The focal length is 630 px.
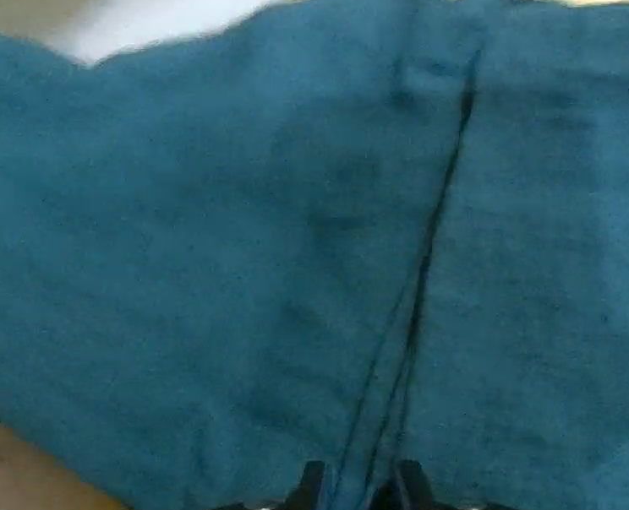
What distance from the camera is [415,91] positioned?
18.4 cm

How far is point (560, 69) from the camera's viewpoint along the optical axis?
0.18 metres

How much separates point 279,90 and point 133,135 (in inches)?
1.91

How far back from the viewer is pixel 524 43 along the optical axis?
0.607ft

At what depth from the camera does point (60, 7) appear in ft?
1.32

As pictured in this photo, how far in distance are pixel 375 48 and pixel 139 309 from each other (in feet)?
0.35

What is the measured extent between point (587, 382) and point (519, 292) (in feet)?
0.09

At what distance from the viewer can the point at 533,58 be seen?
181 mm

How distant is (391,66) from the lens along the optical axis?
190 millimetres

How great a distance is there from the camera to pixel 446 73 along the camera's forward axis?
186 millimetres

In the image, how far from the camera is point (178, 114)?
0.20 m

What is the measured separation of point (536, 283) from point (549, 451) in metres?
0.04

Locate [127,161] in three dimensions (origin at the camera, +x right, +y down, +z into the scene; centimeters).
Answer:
(-5.9, -3.0, 19.3)

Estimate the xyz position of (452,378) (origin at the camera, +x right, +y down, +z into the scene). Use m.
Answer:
(0.032, 0.029, 0.143)
